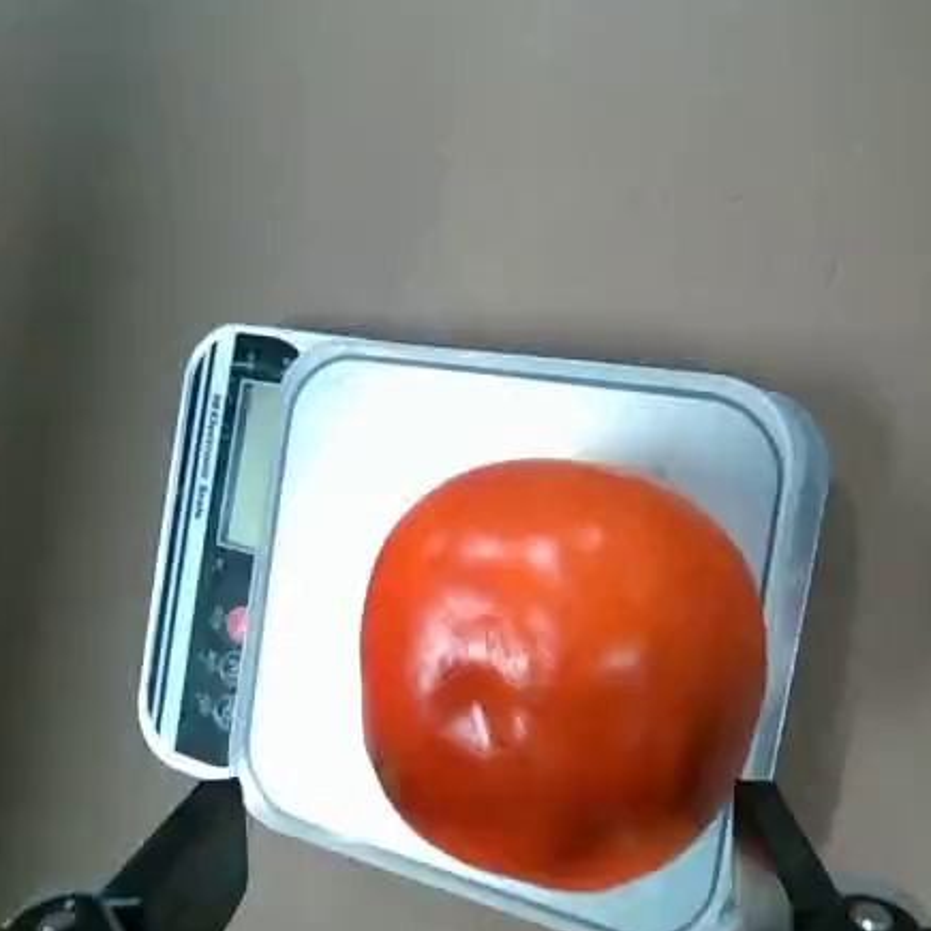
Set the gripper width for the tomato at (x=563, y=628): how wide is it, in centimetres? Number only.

7.9

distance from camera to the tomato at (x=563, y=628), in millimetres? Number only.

145

